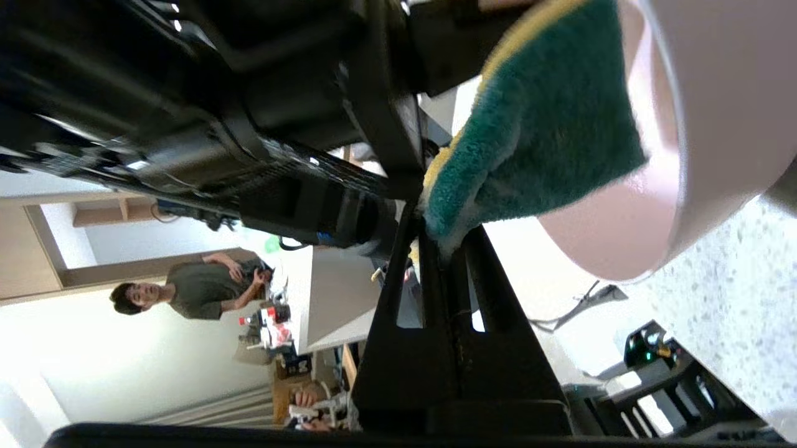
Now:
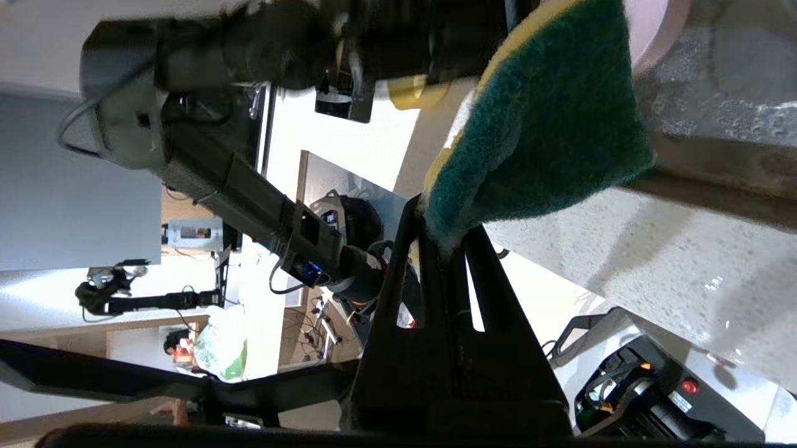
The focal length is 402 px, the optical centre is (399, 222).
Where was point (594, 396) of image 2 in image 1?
[651, 338]
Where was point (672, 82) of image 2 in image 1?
out of view
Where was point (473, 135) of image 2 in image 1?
on the gripper
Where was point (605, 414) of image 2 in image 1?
[663, 357]
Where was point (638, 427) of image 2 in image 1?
[700, 383]
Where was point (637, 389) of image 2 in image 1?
hidden
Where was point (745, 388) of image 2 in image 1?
out of view
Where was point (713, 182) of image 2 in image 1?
out of view
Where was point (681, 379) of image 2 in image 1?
hidden
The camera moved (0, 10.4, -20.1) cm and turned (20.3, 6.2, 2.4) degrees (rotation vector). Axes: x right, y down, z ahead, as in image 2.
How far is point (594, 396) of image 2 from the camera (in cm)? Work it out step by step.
In image 1: (651, 338)
Lens distortion: small
With the camera's turn undone = (651, 338) rotated by (-20.3, -6.2, -2.4) degrees = (640, 491)
Parallax in y = 491 - 396 = 95 px
Pixels from centre = 491 - 222 = 269 px
Depth = (focal length * move down - pixels from centre * move ahead) / parallax = (402 * 10.4 - 269 * (-20.1)) / 95 = (4180.8 - (-5406.9)) / 95 = 9587.7 / 95 = 100.9 cm
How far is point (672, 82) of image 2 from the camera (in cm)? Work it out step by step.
In image 1: out of view, so can't triangulate
Depth ~ 50.2 cm
